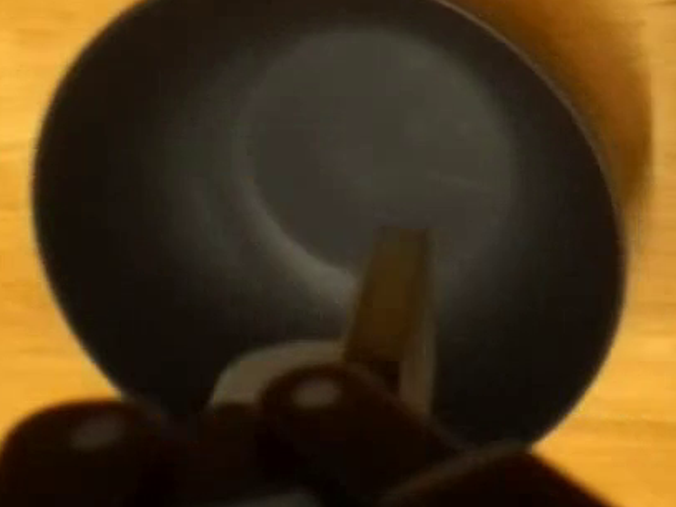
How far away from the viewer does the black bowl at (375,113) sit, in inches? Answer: ~15.6 in
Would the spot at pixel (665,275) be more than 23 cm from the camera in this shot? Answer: yes
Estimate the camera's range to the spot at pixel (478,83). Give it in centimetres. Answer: ~38.0 cm
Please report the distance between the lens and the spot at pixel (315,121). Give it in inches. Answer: ~15.9 in
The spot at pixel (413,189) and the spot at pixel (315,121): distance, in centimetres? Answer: ~3.9 cm
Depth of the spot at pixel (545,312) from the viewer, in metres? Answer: ~0.380 m
